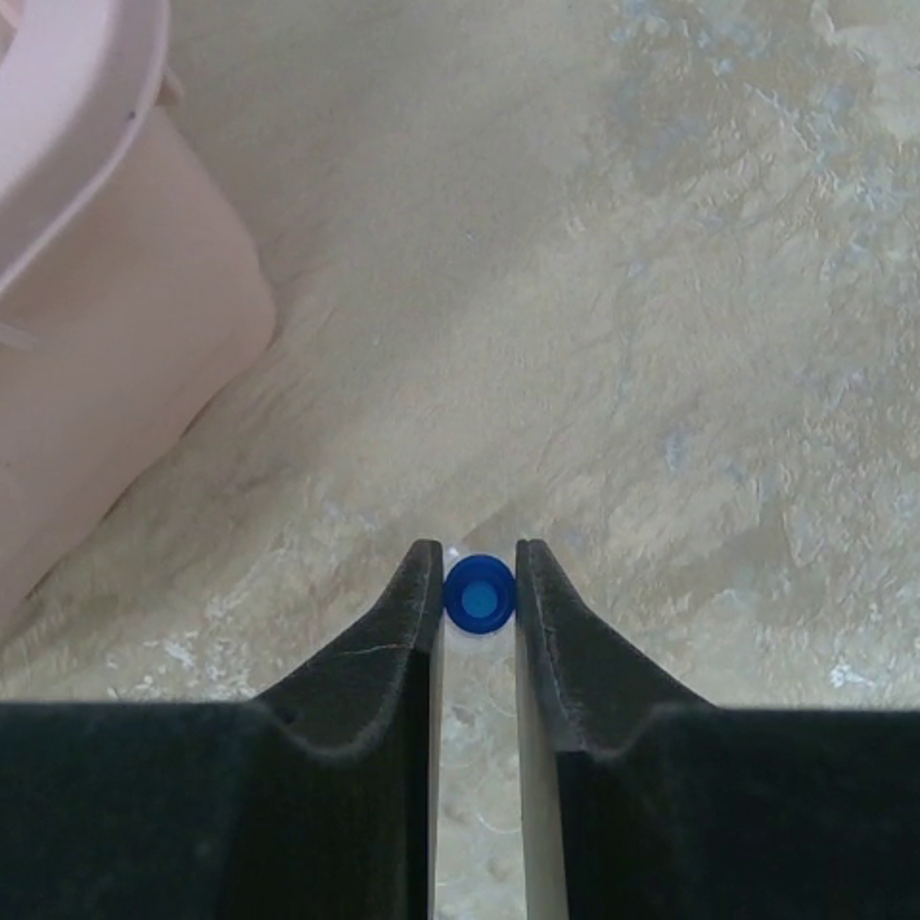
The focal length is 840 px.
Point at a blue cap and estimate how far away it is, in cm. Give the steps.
Position in the image: (478, 589)
Opposite edges: (479, 554), (479, 633)
Apparent size = 633 - 554 = 79 px
Actual size ~ 1.2 cm
Depth = focal length * actual size / apparent size = 840 * 1.2 / 79 = 12.8 cm
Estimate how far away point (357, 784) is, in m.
0.047
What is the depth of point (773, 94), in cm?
23.9
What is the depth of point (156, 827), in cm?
3.2
